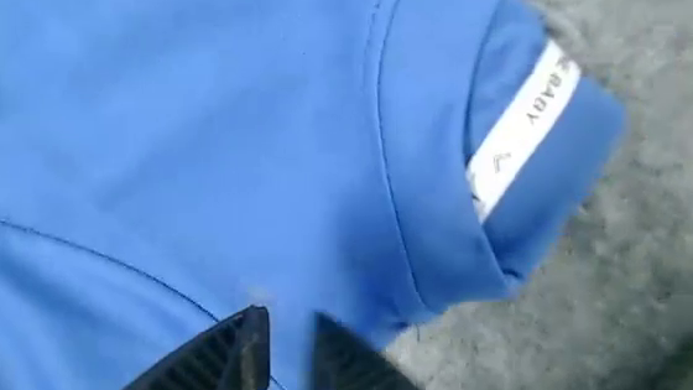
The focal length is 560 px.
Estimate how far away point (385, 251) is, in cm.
15.3
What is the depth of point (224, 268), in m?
0.155
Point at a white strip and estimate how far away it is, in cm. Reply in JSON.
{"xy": [526, 121], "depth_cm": 13.8}
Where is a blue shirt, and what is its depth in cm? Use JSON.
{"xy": [161, 136], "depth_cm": 15.4}
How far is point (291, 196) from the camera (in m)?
0.151
